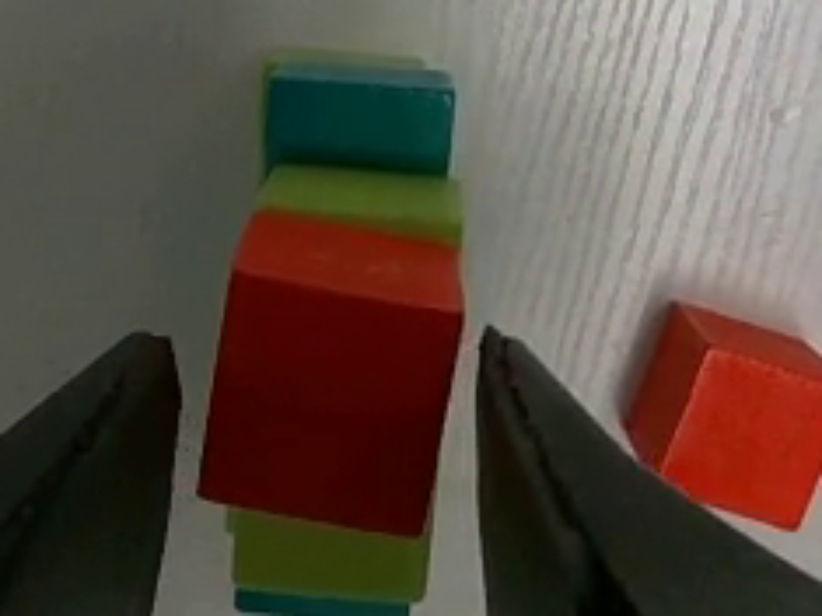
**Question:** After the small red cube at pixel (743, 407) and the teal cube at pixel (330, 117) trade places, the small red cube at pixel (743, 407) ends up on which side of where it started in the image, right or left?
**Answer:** left

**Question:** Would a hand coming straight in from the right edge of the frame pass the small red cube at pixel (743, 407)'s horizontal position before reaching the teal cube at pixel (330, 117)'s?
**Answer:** yes

